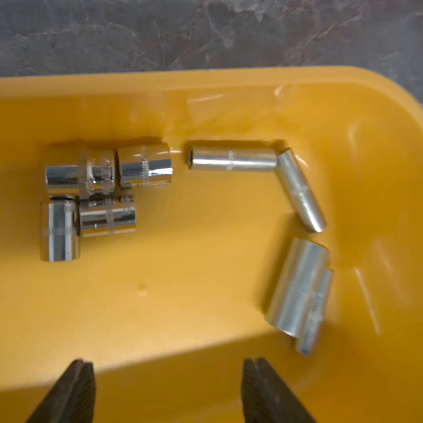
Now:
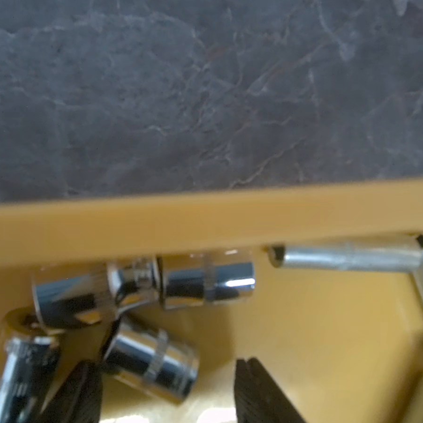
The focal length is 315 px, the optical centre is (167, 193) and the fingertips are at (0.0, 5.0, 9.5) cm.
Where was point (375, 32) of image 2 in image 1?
[244, 31]
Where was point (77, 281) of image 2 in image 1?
[69, 168]
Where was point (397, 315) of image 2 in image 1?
[271, 203]
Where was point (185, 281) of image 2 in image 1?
[132, 170]
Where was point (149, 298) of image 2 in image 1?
[109, 186]
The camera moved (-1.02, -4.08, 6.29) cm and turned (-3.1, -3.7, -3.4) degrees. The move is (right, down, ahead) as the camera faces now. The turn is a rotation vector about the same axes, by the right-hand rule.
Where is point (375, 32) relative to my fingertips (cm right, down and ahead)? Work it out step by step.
Match in image 1: (244, 31)
Lens distortion: small
With the camera's turn undone = (244, 31) rotated by (3.1, 3.7, 3.4) degrees = (279, 11)
Parallax in x = 279 - 375 = -96 px
Pixels from centre = 279 - 167 = 112 px
Depth = (focal length * move right - pixels from centre * move ahead) / parallax = (315 * (-1.02) - 112 * 6.29) / (-96) = (-321.3 - 704.48) / (-96) = -1025.78 / (-96) = 10.7 cm
Right of the camera: about 7.1 cm
Down from the camera: about -5.1 cm
Offset = (right, down, depth) - fingertips = (7.1, -5.1, 10.7) - (0.0, 5.0, 9.5) = (7.1, -10.1, 1.2) cm
Is that point where the fingertips would close? no
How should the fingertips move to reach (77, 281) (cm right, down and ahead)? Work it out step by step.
Match in image 1: (69, 168)
Lens distortion: small
With the camera's turn undone = (69, 168) rotated by (3.1, 3.7, 3.4) degrees = (92, 146)
Parallax in y = 146 - 281 = -135 px
Pixels from centre = 146 - 193 = -47 px
Depth = (focal length * move down - pixels from centre * move ahead) / parallax = (315 * (-4.08) - (-47) * 6.29) / (-135) = (-1285.2 - (-295.63)) / (-135) = -989.57 / (-135) = 7.3 cm
Right of the camera: about -2.1 cm
Down from the camera: about 1.9 cm
Offset = (right, down, depth) - fingertips = (-2.1, 1.9, 7.3) - (0.0, 5.0, 9.5) = (-2.1, -3.1, -2.2) cm
Is that point where the fingertips would close? no
